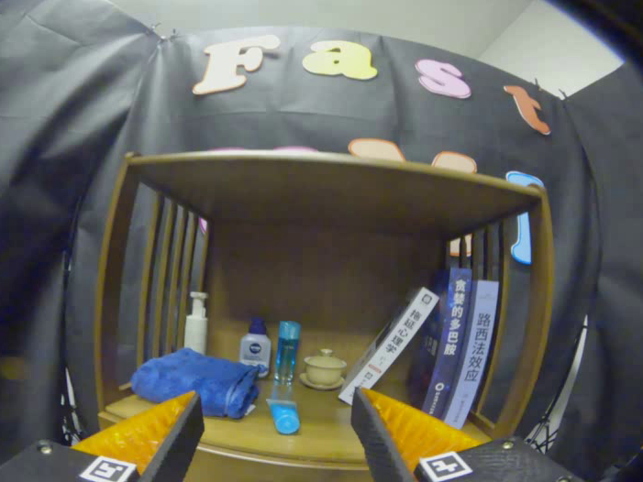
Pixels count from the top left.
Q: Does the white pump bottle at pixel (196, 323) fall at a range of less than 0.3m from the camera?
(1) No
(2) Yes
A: 1
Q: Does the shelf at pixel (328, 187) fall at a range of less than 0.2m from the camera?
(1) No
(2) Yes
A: 1
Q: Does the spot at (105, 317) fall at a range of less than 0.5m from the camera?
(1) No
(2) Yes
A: 2
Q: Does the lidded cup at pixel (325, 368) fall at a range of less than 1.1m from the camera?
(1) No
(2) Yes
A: 2
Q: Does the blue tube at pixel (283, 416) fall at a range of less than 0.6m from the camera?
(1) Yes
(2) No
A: 1
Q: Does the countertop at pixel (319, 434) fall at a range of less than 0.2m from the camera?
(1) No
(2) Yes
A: 1
